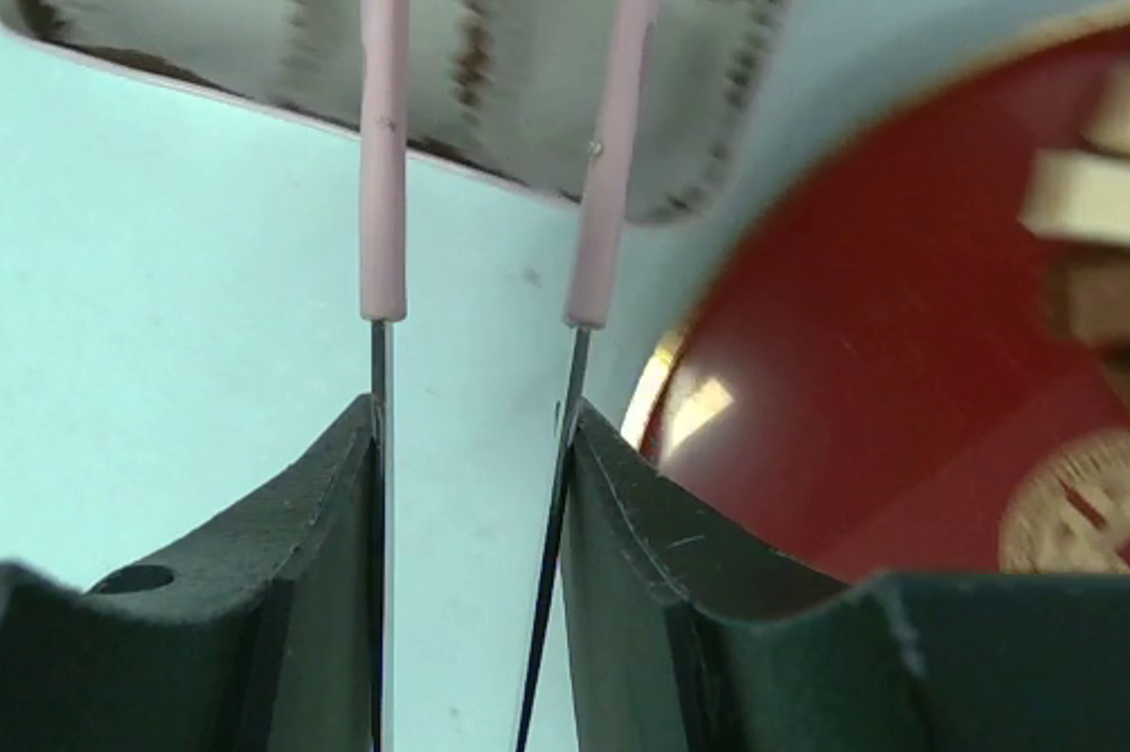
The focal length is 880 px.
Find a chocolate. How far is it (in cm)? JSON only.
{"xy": [1108, 302], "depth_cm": 22.3}
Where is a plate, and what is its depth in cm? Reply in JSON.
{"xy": [867, 395], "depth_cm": 24.9}
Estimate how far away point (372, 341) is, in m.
0.259
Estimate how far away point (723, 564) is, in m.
0.077
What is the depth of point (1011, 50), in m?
0.209
